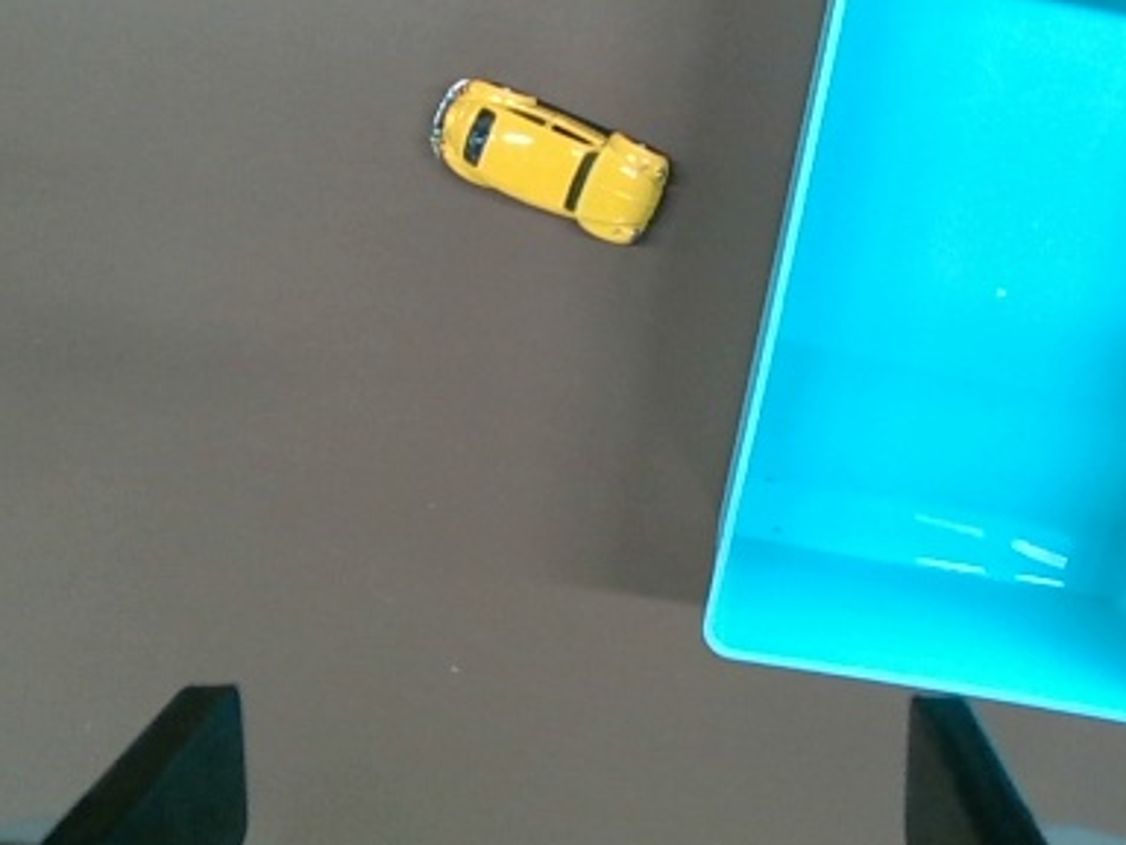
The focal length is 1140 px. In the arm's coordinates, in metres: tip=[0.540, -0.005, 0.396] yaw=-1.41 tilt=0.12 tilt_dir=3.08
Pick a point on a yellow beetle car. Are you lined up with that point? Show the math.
Yellow beetle car: pixel (499, 139)
Going straight down, the gripper lands at: (651, 238)
Gap right in the picture ≈ -0.065 m
Gap up in the picture ≈ 0.052 m
Picture right, in the arm's axes = (cos(yaw), sin(yaw)) = (cos(-1.41), sin(-1.41)) = (0.160, -0.987)
Picture up, in the arm's axes = (-sin(yaw), cos(yaw)) = (0.987, 0.160)
Move = gap right × picture right + gap up × picture up = -0.065 × (0.160, -0.987) + 0.052 × (0.987, 0.160) = (0.041, 0.072) m
Target = tip + move = (0.540, -0.005) + (0.041, 0.072) = (0.581, 0.067) m
Length of the move = √(0.041² + 0.072²) = 0.083 m
Lined up (within 0.02 m)? 0.083 ≥ 0.02, so no
